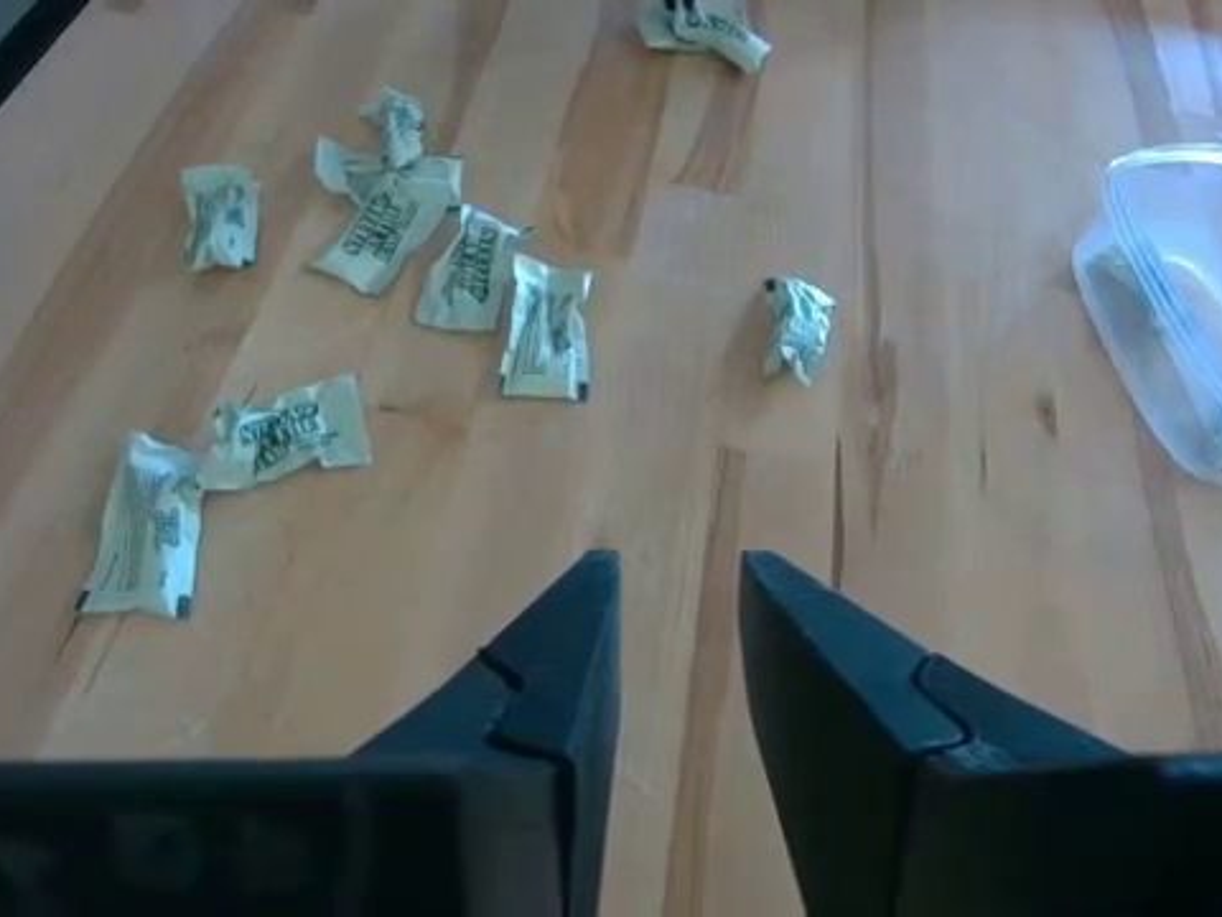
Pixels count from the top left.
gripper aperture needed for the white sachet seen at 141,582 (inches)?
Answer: Probably around 1 in.
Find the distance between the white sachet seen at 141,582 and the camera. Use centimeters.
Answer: It's roughly 25 cm from the lens.
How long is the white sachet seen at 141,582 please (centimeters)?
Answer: Approximately 5 cm.
